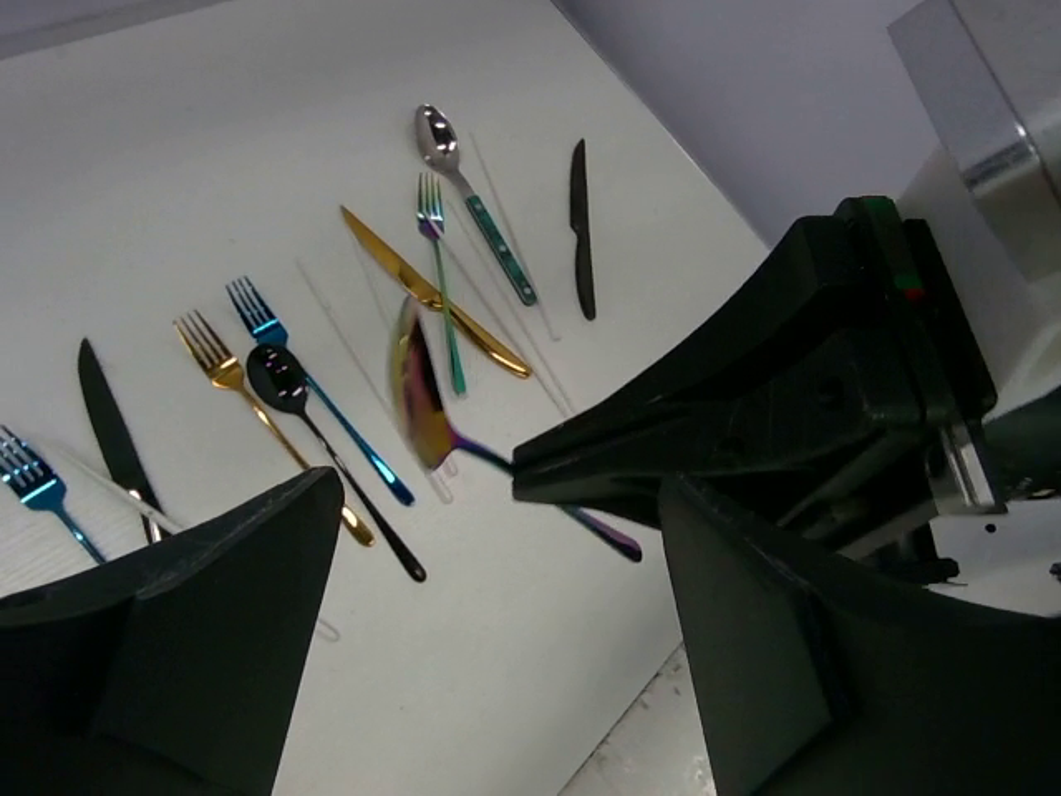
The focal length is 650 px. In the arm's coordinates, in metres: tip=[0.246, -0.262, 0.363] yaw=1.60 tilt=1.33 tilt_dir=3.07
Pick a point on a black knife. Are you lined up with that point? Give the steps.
Black knife: at (111, 435)
Where the gripper would land if it went straight down: (334, 624)
Offset right in the picture ≈ -0.160 m
Offset up in the picture ≈ 0.114 m
Picture right, in the arm's axes = (cos(yaw), sin(yaw)) = (cos(1.60), sin(1.60)) = (-0.029, 1.000)
Picture up, in the arm's axes = (-sin(yaw), cos(yaw)) = (-1.000, -0.029)
Move = offset right * picture right + offset up * picture up = -0.160 * (-0.029, 1.000) + 0.114 * (-1.000, -0.029) = (-0.109, -0.163) m
Goal = tip + move = (0.246, -0.262) + (-0.109, -0.163) = (0.137, -0.425) m
Distance to move = sqrt((-0.109)^2 + (-0.163)^2) = 0.196 m
Lined up (within 0.02 m)? 0.196 >= 0.02, so no
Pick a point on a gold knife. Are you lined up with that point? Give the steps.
Gold knife: at (385, 256)
Where the gripper would land if it went straight down: (334, 624)
Offset right in the picture ≈ 0.006 m
Offset up in the picture ≈ 0.297 m
Picture right, in the arm's axes = (cos(yaw), sin(yaw)) = (cos(1.60), sin(1.60)) = (-0.029, 1.000)
Picture up, in the arm's axes = (-sin(yaw), cos(yaw)) = (-1.000, -0.029)
Move = offset right * picture right + offset up * picture up = 0.006 * (-0.029, 1.000) + 0.297 * (-1.000, -0.029) = (-0.297, -0.003) m
Goal = tip + move = (0.246, -0.262) + (-0.297, -0.003) = (-0.051, -0.265) m
Distance to move = sqrt((-0.297)^2 + (-0.003)^2) = 0.297 m
Lined up (within 0.02 m)? 0.297 >= 0.02, so no
